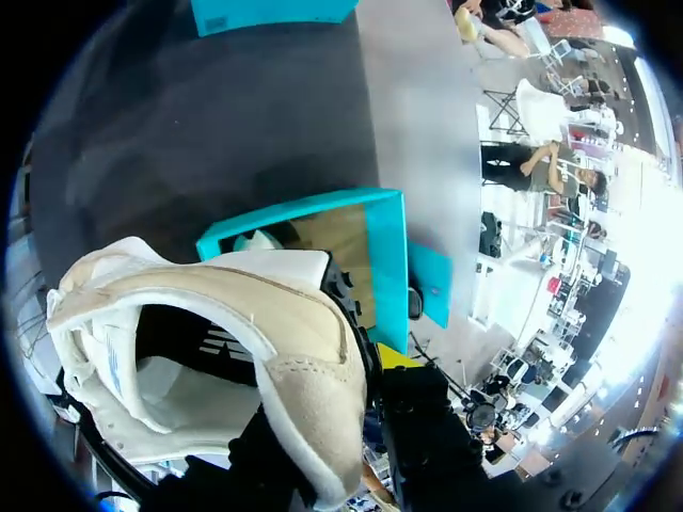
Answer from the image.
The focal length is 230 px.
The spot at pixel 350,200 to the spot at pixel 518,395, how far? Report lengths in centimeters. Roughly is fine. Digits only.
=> 658
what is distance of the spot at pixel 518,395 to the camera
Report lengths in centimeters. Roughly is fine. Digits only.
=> 393
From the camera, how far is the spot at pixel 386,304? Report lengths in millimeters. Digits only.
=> 497
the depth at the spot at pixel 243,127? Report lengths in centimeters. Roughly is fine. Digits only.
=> 31
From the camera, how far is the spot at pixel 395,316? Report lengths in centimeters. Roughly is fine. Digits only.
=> 47
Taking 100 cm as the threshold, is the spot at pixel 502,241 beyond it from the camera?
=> yep
